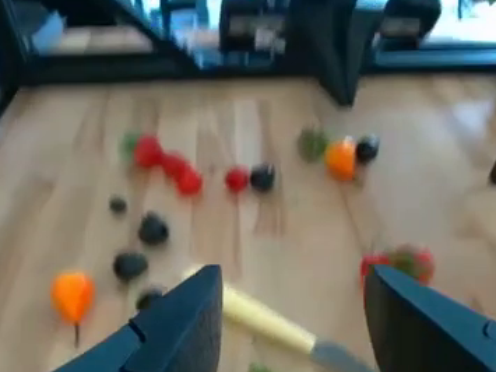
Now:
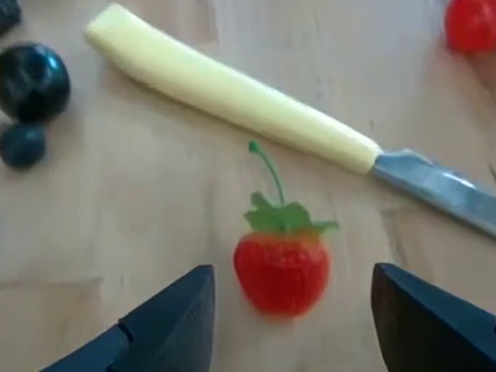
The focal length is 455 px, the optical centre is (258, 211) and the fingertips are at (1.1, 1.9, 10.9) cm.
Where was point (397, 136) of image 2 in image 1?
[327, 334]
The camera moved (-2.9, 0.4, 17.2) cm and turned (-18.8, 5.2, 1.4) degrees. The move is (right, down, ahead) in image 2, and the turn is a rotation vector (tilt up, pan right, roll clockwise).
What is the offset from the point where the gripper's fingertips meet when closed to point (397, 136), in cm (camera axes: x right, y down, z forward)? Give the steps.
Same point in image 1: (327, 334)
Lens distortion: small
Without the rotation = (327, 334) rotated by (18.8, -5.2, -1.4) degrees = (284, 180)
Disparity in x = 284 - 397 = -113 px
Pixels from centre = 284 - 258 = 26 px
Depth = (focal length × move right - pixels from centre × move ahead) / disparity = (455 × (-2.9) - 26 × 17.2) / (-113) = (-1319.5 - 447.2) / (-113) = -1766.7 / (-113) = 15.6 cm
Right of the camera = (x - centre x) × depth / focal length = (397 - 258) × 15.6 / 455 = 4.8 cm
Down from the camera = (y - centre y) × depth / focal length = (136 - 211) × 15.6 / 455 = -2.6 cm
Offset = (right, down, depth) - fingertips = (4.8, -2.6, 15.6) - (1.1, 1.9, 10.9) = (3.7, -4.5, 4.7) cm
Between the fingers? no
